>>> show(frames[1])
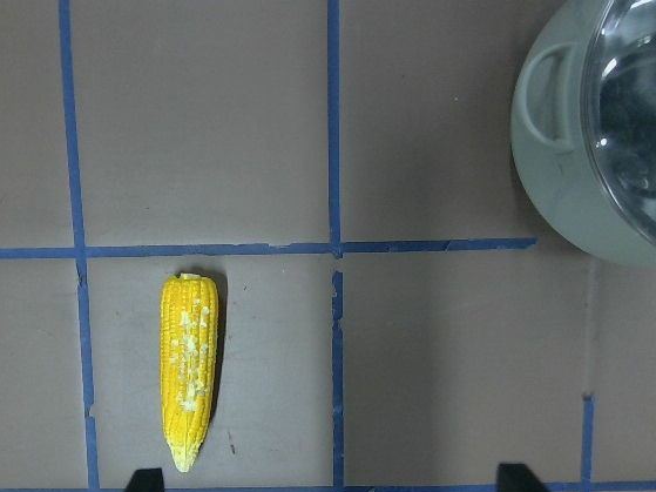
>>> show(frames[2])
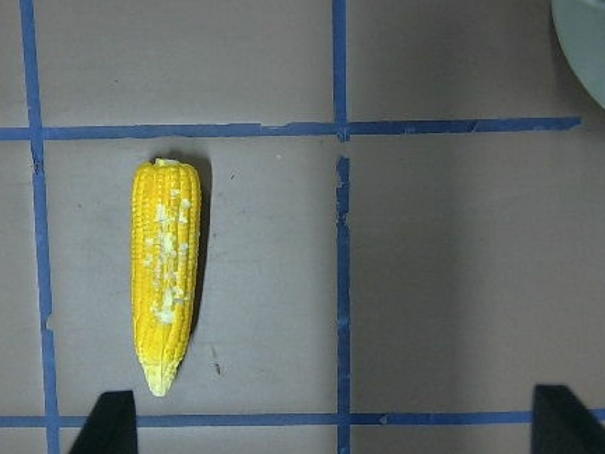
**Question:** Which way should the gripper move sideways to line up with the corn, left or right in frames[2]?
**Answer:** Left

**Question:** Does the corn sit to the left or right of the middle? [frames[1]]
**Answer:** Left

